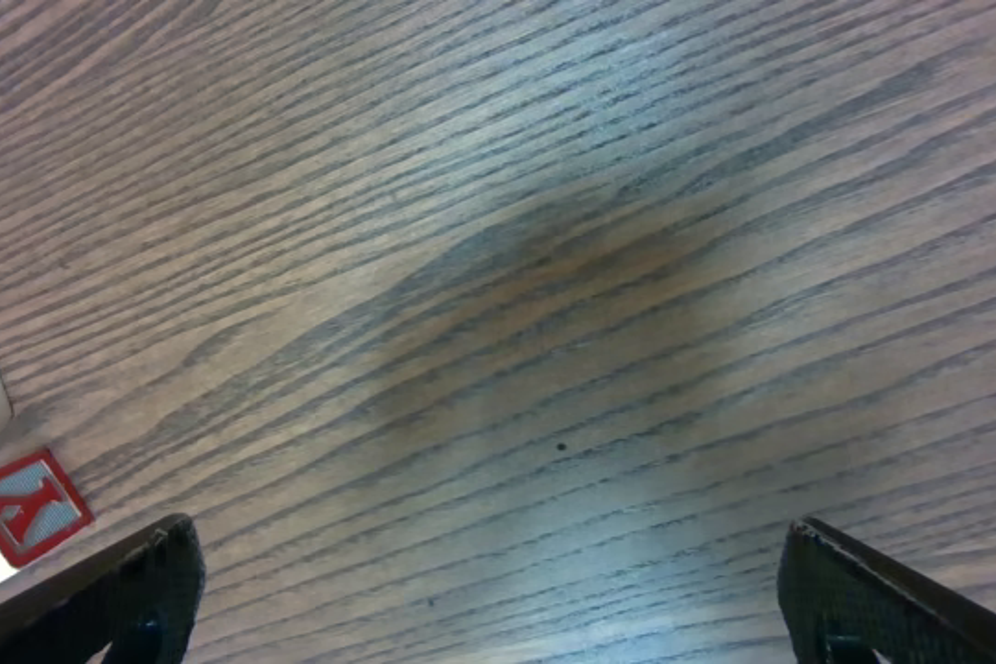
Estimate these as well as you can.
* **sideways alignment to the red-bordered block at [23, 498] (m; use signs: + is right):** -0.14
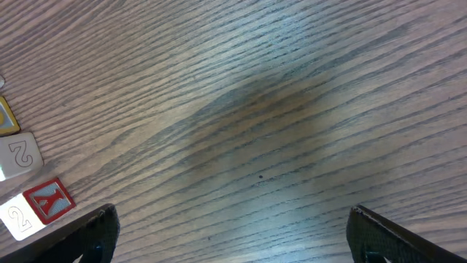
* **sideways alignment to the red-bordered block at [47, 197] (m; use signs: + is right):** -0.14
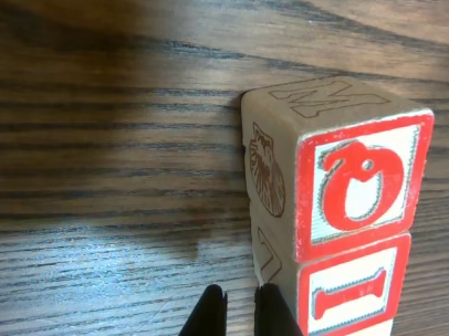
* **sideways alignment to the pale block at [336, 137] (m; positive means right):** 0.02
